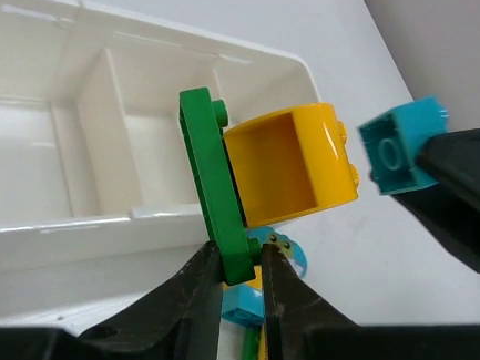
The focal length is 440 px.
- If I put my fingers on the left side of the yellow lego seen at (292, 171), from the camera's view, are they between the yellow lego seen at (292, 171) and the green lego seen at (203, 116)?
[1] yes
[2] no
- [1]
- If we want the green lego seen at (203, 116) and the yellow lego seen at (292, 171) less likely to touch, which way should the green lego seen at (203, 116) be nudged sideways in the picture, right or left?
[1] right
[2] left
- [2]
